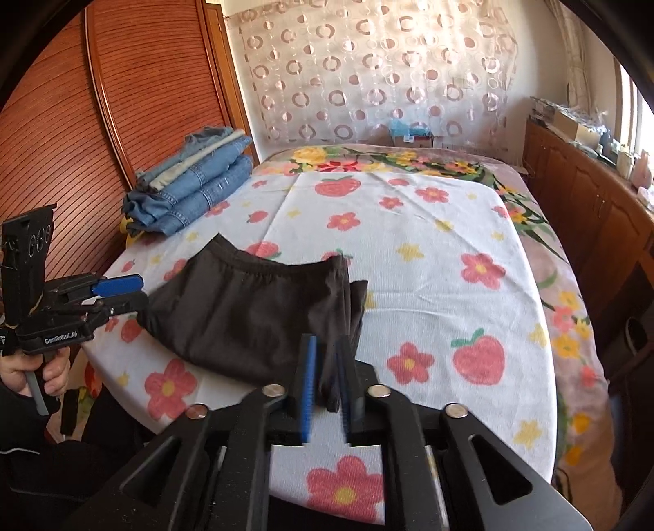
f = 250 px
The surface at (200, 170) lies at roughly 40.8 centimetres from the camera.
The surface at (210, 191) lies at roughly 43.3 centimetres from the camera.
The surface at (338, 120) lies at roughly 186.7 centimetres from the camera.
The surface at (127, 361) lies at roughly 22.5 centimetres from the camera.
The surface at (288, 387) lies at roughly 8.5 centimetres from the camera.
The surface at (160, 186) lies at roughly 36.6 centimetres from the camera.
